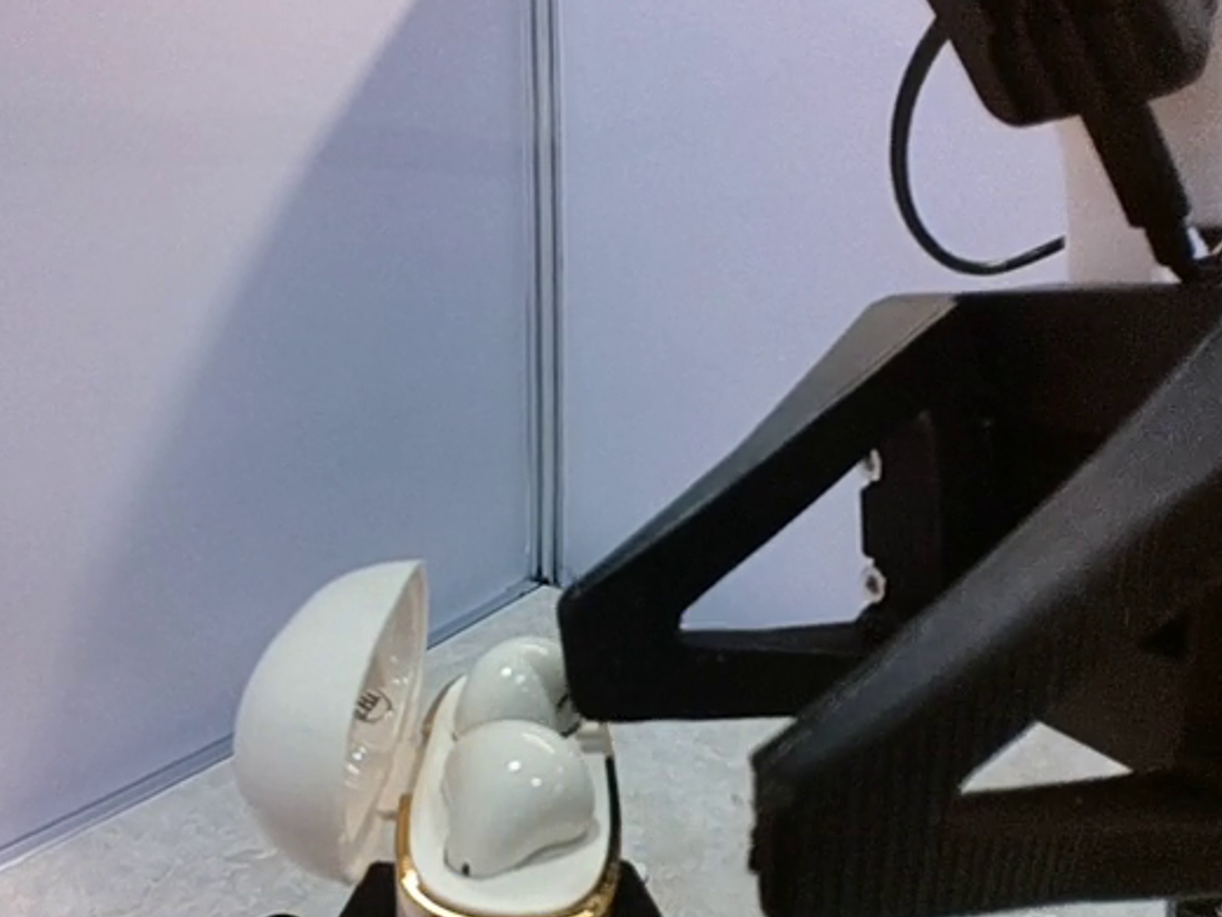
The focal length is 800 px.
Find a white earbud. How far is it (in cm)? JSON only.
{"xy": [519, 796], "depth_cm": 7.2}
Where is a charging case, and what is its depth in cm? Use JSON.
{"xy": [338, 761], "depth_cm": 7.0}
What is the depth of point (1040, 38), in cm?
8.0
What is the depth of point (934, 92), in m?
0.602
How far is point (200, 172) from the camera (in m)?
0.553
